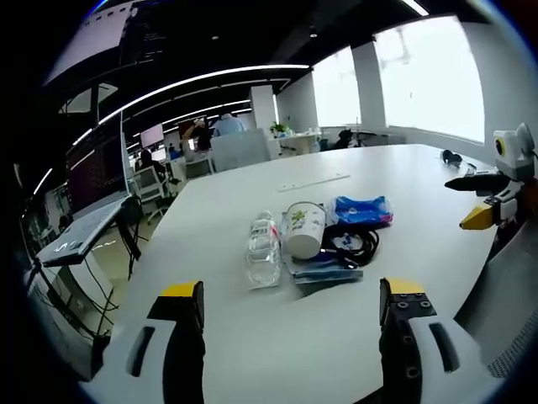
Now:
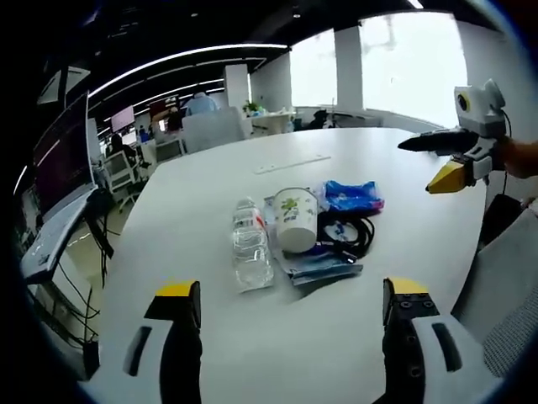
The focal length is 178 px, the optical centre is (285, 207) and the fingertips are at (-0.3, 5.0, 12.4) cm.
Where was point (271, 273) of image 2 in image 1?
[278, 273]
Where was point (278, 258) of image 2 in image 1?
[287, 263]
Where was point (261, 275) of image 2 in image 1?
[269, 275]
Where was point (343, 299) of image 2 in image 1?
[341, 300]
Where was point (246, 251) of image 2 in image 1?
[259, 255]
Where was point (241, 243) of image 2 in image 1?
[255, 248]
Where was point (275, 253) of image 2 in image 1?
[285, 259]
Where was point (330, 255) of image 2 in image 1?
[335, 262]
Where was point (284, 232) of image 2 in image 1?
[290, 239]
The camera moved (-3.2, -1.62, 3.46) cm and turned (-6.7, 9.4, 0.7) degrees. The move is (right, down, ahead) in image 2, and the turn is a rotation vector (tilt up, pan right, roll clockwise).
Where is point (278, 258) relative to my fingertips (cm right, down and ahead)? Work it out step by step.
Match in image 1: (287, 263)
Lens distortion: small
With the camera's turn undone = (287, 263) rotated by (6.7, -9.4, -0.7) degrees = (258, 241)
Disparity in x = 258 - 278 = -20 px
Pixels from centre = 258 - 285 = -27 px
Depth = (focal length · move right - pixels from centre · move ahead) / disparity = (178 · (-3.2) - (-27) · 3.46) / (-20) = (-569.6 - (-93.42)) / (-20) = -476.18 / (-20) = 23.8 cm
Right of the camera ≈ -1.0 cm
Down from the camera ≈ 7.1 cm
From the fingertips = (right, down, depth) - fingertips = (-1.0, 7.1, 23.8) - (-0.3, 5.0, 12.4) = (-0.7, 2.1, 11.4) cm
Between the fingers? no
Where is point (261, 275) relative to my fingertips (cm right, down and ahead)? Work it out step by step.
Match in image 1: (269, 275)
Lens distortion: small
With the camera's turn undone = (269, 275) rotated by (6.7, -9.4, -0.7) degrees = (241, 254)
Disparity in y = 254 - 275 = -21 px
Pixels from centre = 254 - 207 = 47 px
Depth = (focal length · move down - pixels from centre · move ahead) / disparity = (178 · (-1.62) - 47 · 3.46) / (-21) = (-288.36 - 162.62) / (-21) = -450.98 / (-21) = 21.5 cm
Right of the camera ≈ -3.2 cm
Down from the camera ≈ 8.7 cm
From the fingertips = (right, down, depth) - fingertips = (-3.2, 8.7, 21.5) - (-0.3, 5.0, 12.4) = (-2.9, 3.7, 9.1) cm
Between the fingers? no
